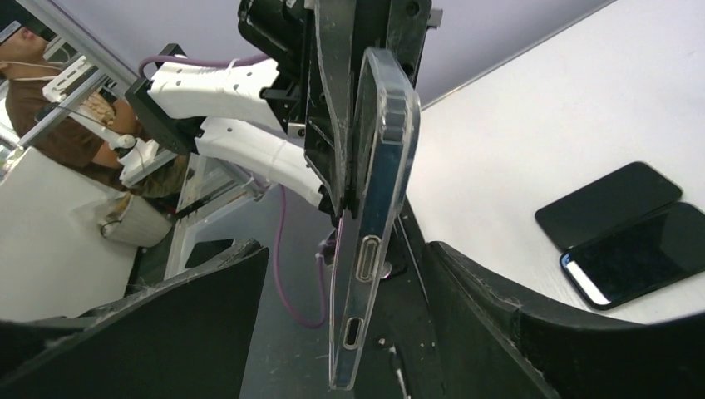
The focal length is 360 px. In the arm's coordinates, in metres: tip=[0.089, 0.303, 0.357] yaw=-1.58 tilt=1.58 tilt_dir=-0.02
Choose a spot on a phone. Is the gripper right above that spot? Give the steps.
Phone: pixel (649, 253)
Going straight down, the gripper lands: below the picture
Gap right in the picture: about 0.179 m
Gap up in the picture: about 0.124 m
Picture right, in the arm's axes = (cos(yaw), sin(yaw)) = (cos(-1.58), sin(-1.58)) = (-0.009, -1.000)
Picture up, in the arm's axes = (-sin(yaw), cos(yaw)) = (1.000, -0.009)
Move = gap right * picture right + gap up * picture up = 0.179 * (-0.009, -1.000) + 0.124 * (1.000, -0.009) = (0.122, -0.180) m
New position = tip + move = (0.089, 0.303) + (0.122, -0.180) = (0.211, 0.123) m
Distance to move = sqrt(0.122^2 + (-0.180)^2) = 0.217 m
Lined up (within 0.02 m)? 0.217 >= 0.02, so no
